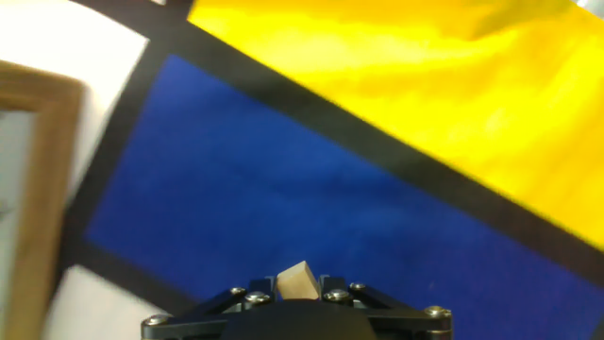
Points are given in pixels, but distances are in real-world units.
Prompt: Please give distance of the point at column 117, row 253 from the point at column 247, row 161. No need to be exact.
Response: About 13 cm

Prompt: How far is the point at column 192, row 287 from where the picture was taken? No need to be exact.
Response: About 33 cm

Prompt: the depth at the point at column 459, row 30? No need to be exact.
Response: About 29 cm

Prompt: Estimate the distance that separates the point at column 459, row 30 and the point at column 203, row 102. No need to be exact.
Response: About 19 cm

Prompt: Let me know the depth of the point at column 203, row 102. No need to be exact.
Response: About 31 cm

